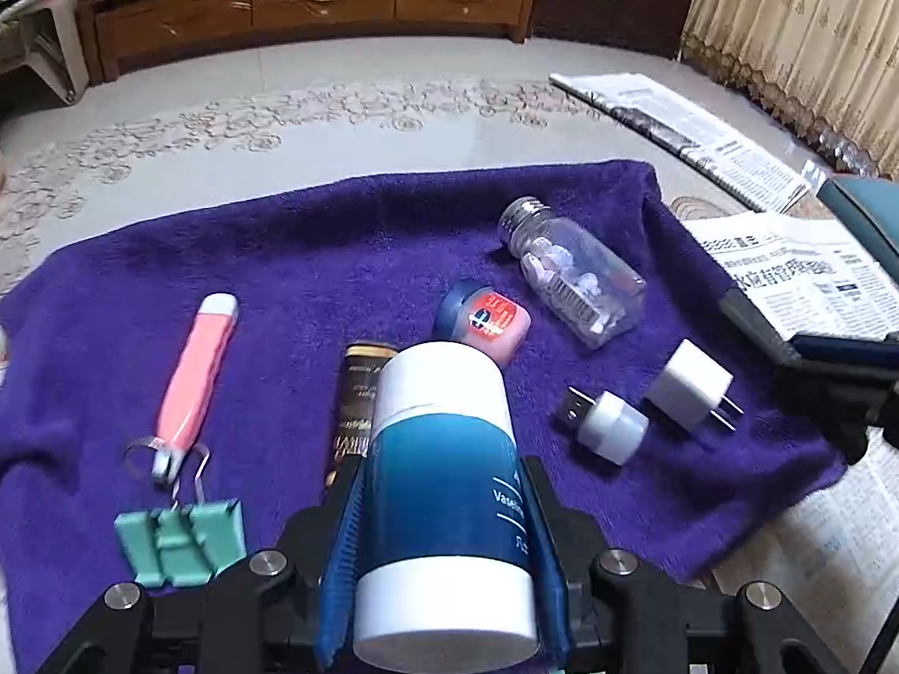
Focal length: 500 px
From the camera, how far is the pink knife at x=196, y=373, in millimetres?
178 millimetres
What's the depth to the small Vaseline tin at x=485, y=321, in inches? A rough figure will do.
8 inches
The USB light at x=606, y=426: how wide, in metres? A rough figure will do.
0.02 metres
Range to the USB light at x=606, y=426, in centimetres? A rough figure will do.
18 centimetres
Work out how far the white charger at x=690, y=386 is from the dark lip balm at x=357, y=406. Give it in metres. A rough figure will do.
0.14 metres
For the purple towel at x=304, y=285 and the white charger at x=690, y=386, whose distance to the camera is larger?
the purple towel
